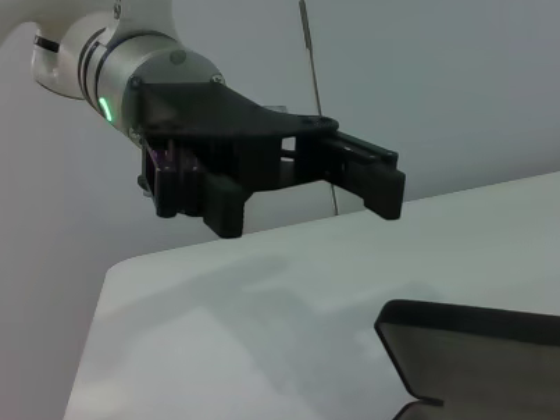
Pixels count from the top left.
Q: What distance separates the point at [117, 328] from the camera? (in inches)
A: 25.4
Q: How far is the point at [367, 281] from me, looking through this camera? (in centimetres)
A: 64.7
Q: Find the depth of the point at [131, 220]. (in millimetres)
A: 814
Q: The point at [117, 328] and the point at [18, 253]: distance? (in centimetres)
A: 22.1
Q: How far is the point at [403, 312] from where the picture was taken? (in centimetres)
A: 41.8
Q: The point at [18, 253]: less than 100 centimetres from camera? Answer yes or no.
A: Yes.
